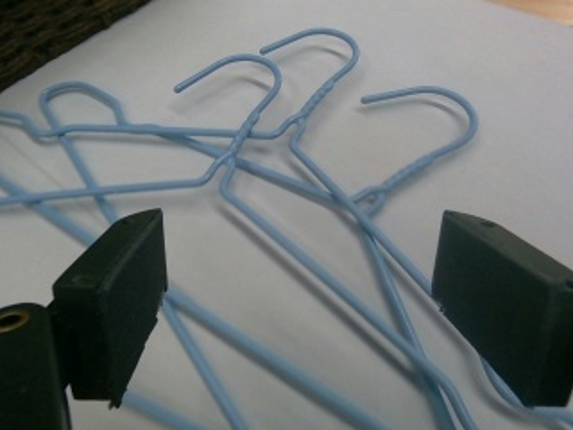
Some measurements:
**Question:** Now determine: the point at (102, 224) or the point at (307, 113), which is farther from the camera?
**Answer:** The point at (307, 113)

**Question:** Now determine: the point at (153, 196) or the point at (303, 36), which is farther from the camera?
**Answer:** The point at (303, 36)

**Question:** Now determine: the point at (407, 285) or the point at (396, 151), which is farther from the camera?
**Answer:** The point at (396, 151)

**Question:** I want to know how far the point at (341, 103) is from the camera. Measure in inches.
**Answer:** Around 9.5 inches

